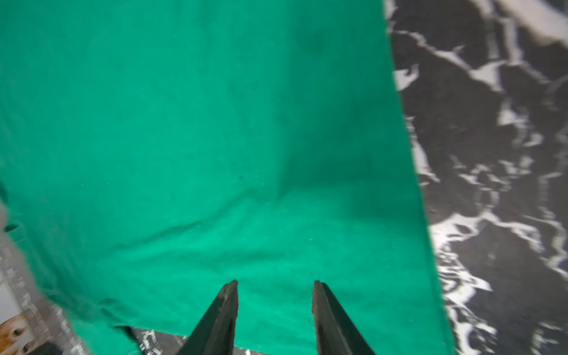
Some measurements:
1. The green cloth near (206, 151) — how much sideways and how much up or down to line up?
left 5.5 cm, up 3.8 cm
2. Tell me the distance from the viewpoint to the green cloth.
15.5 cm
